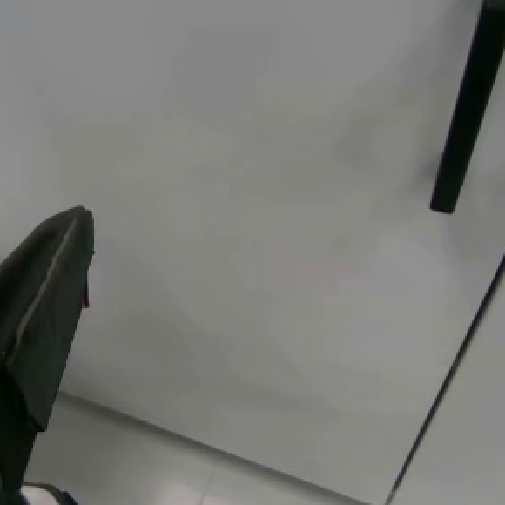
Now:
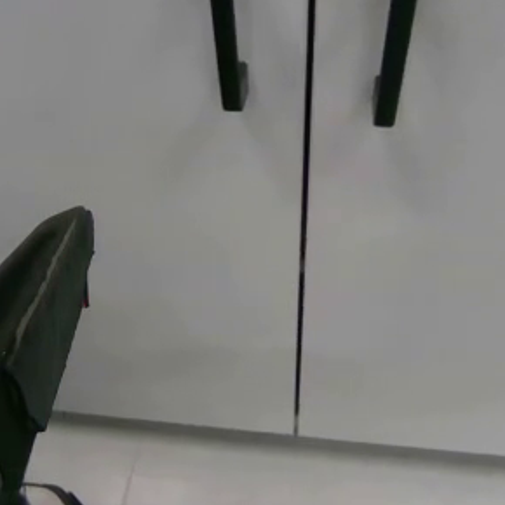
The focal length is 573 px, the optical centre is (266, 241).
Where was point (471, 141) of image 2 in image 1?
out of view
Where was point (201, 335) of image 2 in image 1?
[318, 394]
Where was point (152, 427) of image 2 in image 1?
[234, 454]
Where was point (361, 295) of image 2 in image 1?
out of view
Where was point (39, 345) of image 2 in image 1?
on the gripper
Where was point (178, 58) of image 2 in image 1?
[393, 134]
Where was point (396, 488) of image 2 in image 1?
out of view
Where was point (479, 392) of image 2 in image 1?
out of view
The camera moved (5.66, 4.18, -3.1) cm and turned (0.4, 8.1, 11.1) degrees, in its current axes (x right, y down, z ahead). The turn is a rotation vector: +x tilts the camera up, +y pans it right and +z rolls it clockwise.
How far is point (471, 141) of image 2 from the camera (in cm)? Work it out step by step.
Match in image 1: out of view, so can't triangulate
Depth by eye: about 31.2 cm
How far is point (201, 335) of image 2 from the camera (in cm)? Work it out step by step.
Match in image 1: (318, 394)
Lens distortion: small
With the camera's turn undone = (318, 394) rotated by (-0.4, -8.1, -11.1) degrees = (266, 392)
Parallax in x = 266 - 201 = 65 px
Pixels from centre = 266 - 266 = 0 px
Depth = (focal length * move right - pixels from centre * move ahead) / parallax = (573 * 5.66 - 0 * (-3.1)) / 65 = (3243.18 - 0) / 65 = 3243.18 / 65 = 49.9 cm
